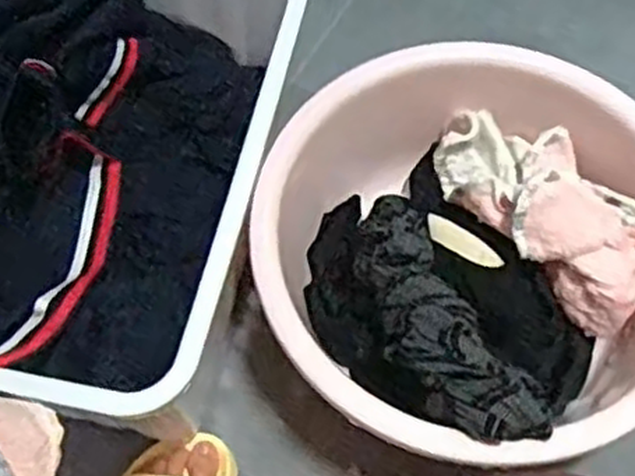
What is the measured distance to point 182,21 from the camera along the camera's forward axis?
0.80 meters

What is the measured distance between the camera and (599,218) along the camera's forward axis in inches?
28.71

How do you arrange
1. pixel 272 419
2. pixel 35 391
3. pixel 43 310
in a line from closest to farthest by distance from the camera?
pixel 35 391 < pixel 43 310 < pixel 272 419

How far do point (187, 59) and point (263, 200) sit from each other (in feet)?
0.62

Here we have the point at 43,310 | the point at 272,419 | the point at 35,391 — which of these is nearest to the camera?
the point at 35,391

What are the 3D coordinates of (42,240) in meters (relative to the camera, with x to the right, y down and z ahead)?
(-0.265, 0.002, 0.802)

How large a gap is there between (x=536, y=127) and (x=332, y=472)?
1.321 feet

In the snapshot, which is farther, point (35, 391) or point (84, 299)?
point (84, 299)

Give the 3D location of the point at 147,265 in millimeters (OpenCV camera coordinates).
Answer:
(-156, 25, 766)

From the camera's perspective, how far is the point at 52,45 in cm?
75.6

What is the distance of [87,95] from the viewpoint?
787 millimetres

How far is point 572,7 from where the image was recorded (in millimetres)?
1009

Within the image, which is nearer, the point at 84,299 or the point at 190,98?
the point at 84,299

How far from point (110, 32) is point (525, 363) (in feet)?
1.60

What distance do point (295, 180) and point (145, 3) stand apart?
21.8 cm

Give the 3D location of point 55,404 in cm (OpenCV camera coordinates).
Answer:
(-15.4, 9.7, 49.1)

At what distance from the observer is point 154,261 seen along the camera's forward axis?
30.33 inches

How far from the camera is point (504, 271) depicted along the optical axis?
754 mm

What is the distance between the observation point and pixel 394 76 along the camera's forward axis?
77.0 cm

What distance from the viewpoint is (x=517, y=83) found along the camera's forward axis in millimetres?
790

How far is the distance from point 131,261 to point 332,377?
0.724ft

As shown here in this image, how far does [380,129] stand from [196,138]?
18.5 centimetres
